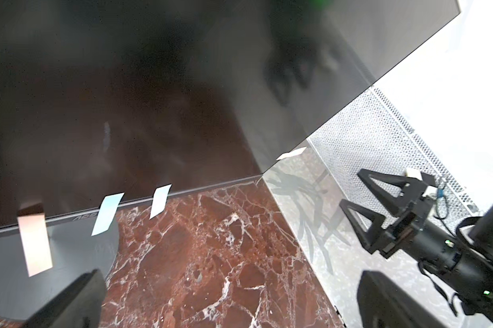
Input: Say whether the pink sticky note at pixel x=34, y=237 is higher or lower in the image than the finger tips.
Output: higher
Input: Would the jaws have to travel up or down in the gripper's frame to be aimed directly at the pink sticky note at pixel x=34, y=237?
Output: down
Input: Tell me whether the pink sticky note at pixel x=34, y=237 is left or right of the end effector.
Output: left
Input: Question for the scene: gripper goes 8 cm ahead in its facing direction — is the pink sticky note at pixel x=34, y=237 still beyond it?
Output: yes
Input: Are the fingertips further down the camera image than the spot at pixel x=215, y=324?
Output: no
